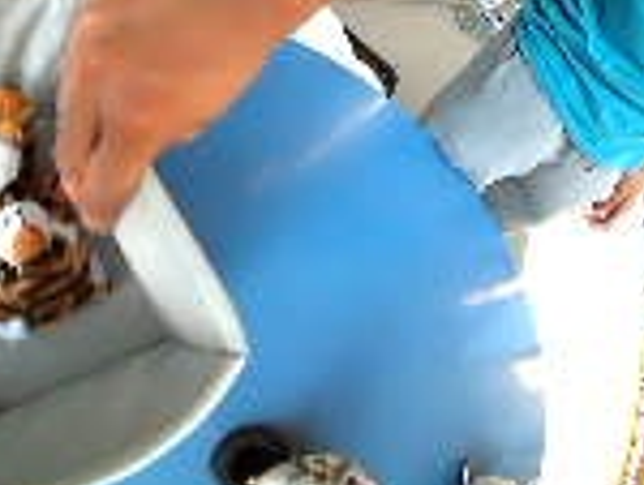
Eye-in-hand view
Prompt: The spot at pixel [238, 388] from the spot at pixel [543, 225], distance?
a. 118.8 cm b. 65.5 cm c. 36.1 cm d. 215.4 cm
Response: b

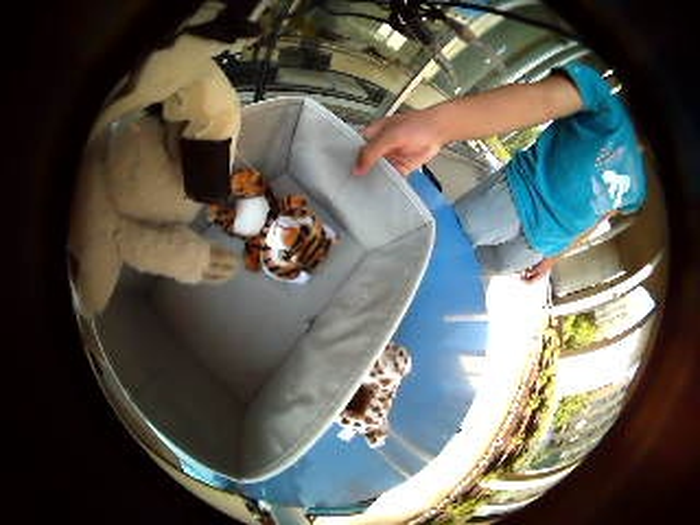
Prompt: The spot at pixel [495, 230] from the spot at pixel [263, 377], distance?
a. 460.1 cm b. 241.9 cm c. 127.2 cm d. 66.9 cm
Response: d

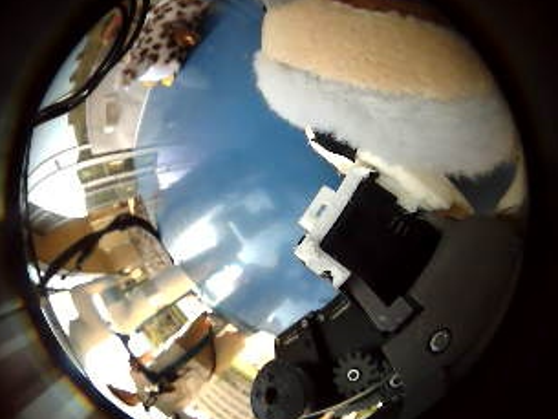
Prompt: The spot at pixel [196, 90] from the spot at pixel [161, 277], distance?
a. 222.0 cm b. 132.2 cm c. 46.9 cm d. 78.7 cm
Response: c

